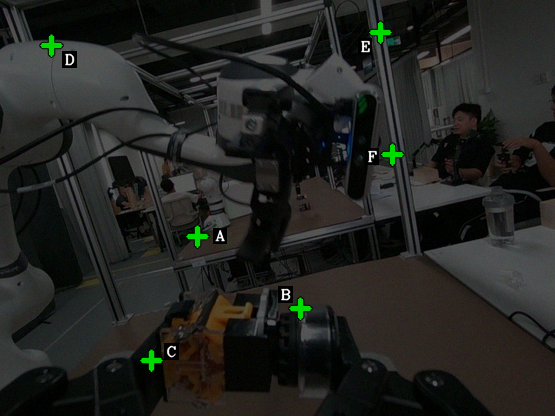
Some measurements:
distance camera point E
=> 1.10 m or so.
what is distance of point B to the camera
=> Somewhere near 0.14 m.
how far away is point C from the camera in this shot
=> That's 0.12 m.
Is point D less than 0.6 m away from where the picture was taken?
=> yes
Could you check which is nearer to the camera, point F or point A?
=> Point F is the nearer one.
